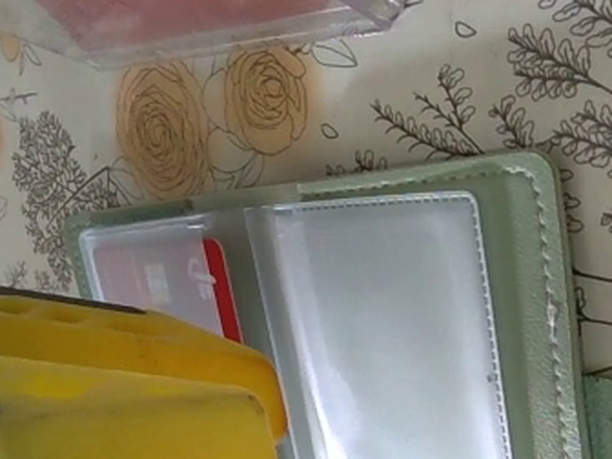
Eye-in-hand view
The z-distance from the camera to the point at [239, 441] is 0.092 metres.
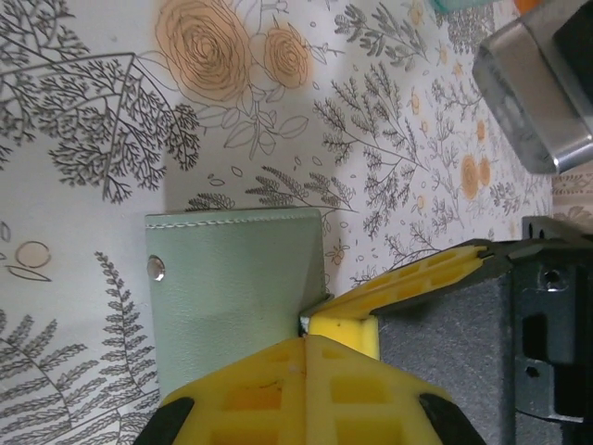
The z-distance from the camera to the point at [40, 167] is 0.097 metres.
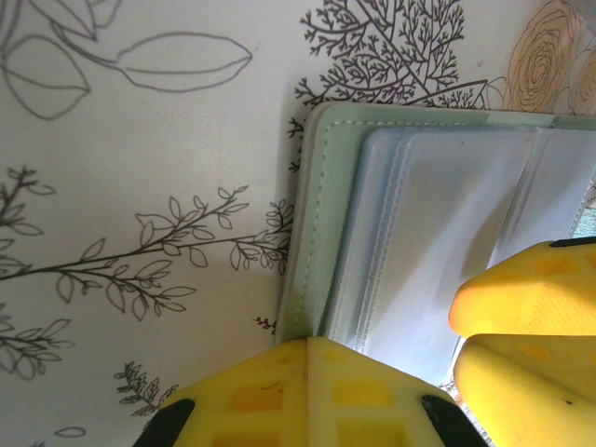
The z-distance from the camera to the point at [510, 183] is 0.120 metres.
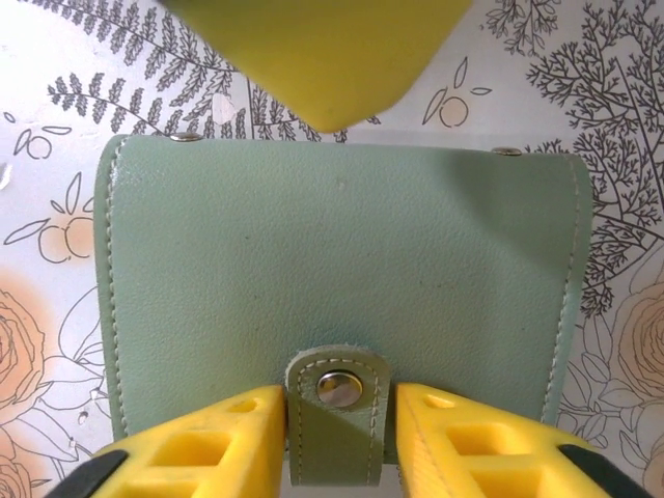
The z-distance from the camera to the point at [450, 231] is 0.084 metres.
